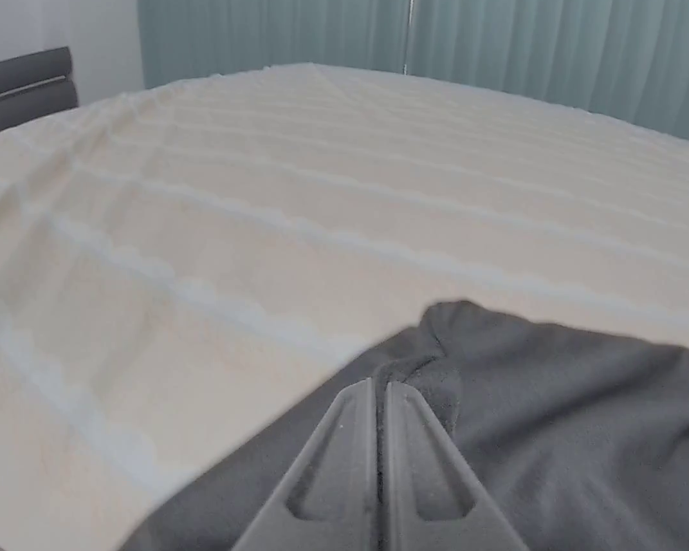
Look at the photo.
farther target (the surface at [360, 347], the surface at [168, 273])	the surface at [168, 273]
spatial distance the surface at [168, 486] to the surface at [309, 245]	13.8 centimetres
the surface at [232, 130] observed depth	36.0 centimetres
the surface at [431, 190] to the surface at [309, 245] depth separation	6.6 centimetres
more distant: the surface at [215, 334] or the surface at [168, 486]	the surface at [215, 334]
estimated 3D distance, the surface at [215, 334] to the surface at [360, 347]	6.3 centimetres
